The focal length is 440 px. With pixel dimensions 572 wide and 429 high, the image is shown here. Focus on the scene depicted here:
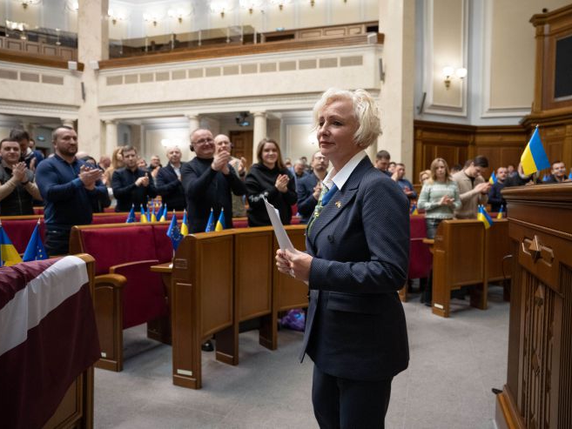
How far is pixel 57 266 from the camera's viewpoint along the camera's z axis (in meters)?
1.55

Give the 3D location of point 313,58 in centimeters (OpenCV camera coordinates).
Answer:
(66, -366, 1040)

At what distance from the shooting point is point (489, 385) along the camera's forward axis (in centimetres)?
263

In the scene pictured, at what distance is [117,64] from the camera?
475 inches

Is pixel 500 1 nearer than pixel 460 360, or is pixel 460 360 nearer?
pixel 460 360

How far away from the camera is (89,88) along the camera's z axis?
12.3 m

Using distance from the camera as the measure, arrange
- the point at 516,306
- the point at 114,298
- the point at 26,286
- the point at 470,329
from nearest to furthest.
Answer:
the point at 26,286, the point at 516,306, the point at 114,298, the point at 470,329

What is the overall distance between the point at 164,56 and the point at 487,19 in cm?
805

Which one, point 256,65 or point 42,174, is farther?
point 256,65

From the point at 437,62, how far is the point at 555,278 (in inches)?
392

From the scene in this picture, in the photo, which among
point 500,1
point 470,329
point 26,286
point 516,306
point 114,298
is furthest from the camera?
point 500,1

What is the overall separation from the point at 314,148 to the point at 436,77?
4344 mm

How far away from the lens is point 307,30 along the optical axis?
15330 mm

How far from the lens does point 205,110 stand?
37.9 feet

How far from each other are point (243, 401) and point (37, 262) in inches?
55.4

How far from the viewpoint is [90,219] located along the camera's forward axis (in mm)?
3287

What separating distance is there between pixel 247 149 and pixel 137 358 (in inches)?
469

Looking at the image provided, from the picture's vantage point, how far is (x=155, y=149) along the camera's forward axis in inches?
588

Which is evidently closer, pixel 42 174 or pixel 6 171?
pixel 42 174

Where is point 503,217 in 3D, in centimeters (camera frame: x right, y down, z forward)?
(259, 4, 523)

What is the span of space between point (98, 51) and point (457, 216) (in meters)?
11.3

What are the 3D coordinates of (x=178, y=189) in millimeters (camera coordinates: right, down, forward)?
(-1122, -265, 4679)

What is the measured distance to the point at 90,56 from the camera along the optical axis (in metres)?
12.3
